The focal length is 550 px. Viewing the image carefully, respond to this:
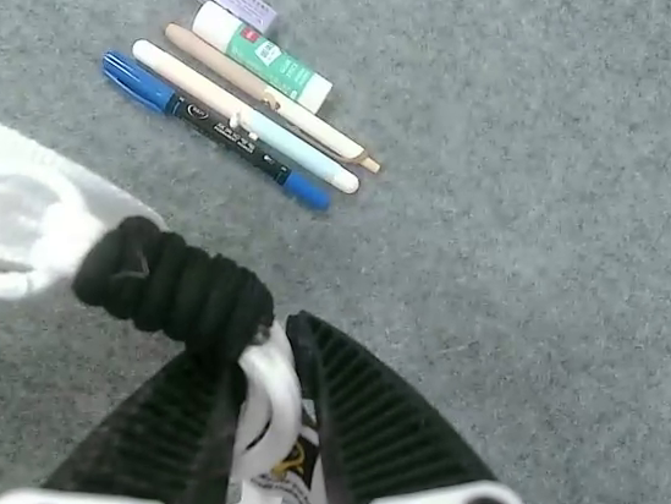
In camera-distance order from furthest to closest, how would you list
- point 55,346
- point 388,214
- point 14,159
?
point 388,214 → point 55,346 → point 14,159

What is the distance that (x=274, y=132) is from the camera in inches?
12.07

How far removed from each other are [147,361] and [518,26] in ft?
0.975

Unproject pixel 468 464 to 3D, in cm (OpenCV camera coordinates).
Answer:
(2.1, 3.4, 9.0)

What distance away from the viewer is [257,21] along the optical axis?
31.3 centimetres

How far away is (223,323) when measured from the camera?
11.1 centimetres

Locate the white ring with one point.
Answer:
(269, 393)

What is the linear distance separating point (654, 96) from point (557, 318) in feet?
0.531

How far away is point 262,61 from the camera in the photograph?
30.7cm

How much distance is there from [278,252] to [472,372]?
129 millimetres

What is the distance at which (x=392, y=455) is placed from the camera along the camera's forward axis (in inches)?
3.62

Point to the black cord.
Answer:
[174,288]

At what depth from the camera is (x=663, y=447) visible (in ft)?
1.099

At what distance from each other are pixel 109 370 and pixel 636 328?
302mm

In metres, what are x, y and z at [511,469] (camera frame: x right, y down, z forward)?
(0.098, 0.121, 0.314)

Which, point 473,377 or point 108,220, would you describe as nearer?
point 108,220

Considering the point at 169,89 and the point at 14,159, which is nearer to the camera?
the point at 14,159

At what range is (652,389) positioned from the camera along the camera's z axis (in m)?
0.339

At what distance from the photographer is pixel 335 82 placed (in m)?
0.325
